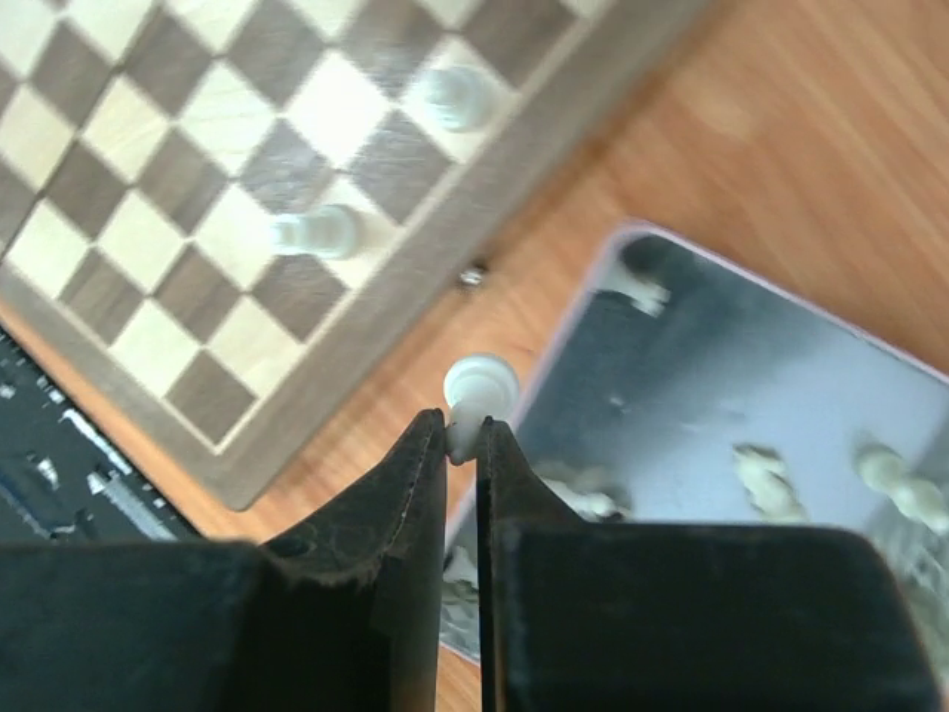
* **width of the small cream chess pawn at pixel <318, 233> in scene (centimetres):** 1.7
* **the small cream chess pawn at pixel <318, 233> depth from viewpoint (centimetres):** 23.2
